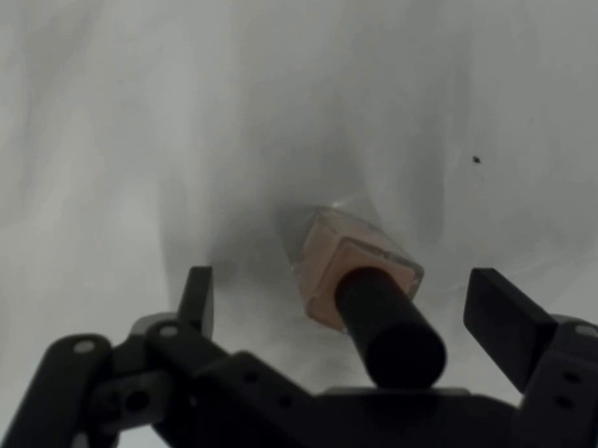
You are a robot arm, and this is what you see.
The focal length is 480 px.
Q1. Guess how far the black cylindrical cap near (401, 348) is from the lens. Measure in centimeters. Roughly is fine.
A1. The camera is separated from the black cylindrical cap near (401, 348) by 10 centimeters.

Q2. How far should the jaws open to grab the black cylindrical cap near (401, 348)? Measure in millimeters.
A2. The black cylindrical cap near (401, 348) is approximately 16 millimeters in width.

